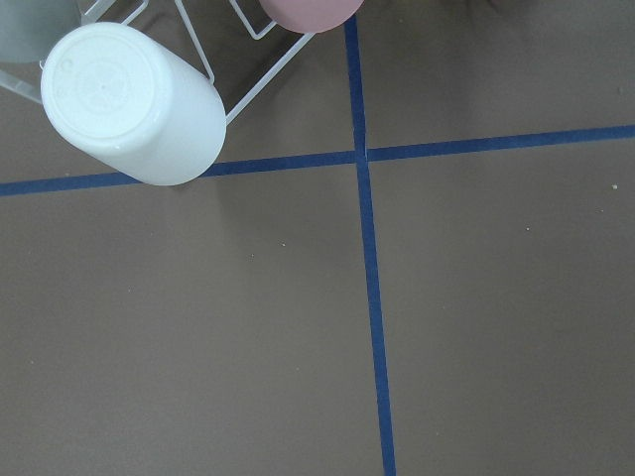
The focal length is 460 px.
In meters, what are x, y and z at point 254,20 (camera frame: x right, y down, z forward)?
(-0.049, -0.171, 0.358)

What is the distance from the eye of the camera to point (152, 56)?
20.5 centimetres

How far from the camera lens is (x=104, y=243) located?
36.6cm

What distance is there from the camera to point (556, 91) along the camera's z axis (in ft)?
1.183

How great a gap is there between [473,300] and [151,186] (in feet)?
0.889

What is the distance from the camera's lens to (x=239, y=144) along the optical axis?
36.2 cm

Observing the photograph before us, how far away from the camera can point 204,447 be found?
37.2 centimetres

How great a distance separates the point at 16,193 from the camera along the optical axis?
364 millimetres

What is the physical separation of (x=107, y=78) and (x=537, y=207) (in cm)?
31.5

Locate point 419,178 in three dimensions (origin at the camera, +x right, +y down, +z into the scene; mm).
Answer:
(80, -49, 364)

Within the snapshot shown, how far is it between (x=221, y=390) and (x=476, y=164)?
0.272 m

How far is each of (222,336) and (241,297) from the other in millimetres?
35

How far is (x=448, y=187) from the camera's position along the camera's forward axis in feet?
1.194

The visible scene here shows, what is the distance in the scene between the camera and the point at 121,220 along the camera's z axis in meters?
0.365

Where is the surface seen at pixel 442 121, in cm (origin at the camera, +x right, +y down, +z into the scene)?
(9.8, -9.3, 36.2)

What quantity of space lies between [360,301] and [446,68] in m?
0.195

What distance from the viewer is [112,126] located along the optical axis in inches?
8.07

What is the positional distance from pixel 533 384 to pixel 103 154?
0.351 metres
